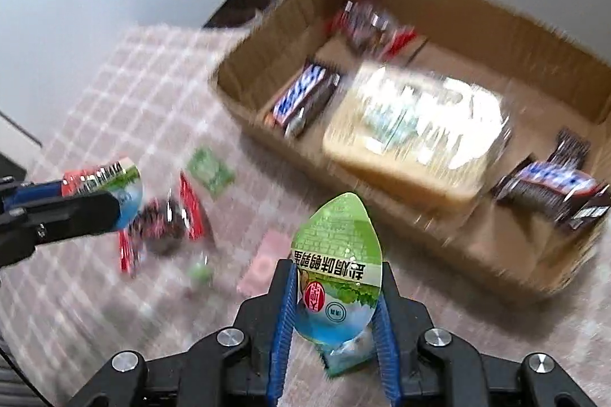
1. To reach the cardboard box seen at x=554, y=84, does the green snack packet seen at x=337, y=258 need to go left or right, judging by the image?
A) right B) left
A
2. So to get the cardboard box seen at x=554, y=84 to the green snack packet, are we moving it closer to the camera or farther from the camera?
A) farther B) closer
B
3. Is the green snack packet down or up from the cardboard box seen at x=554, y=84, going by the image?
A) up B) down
B
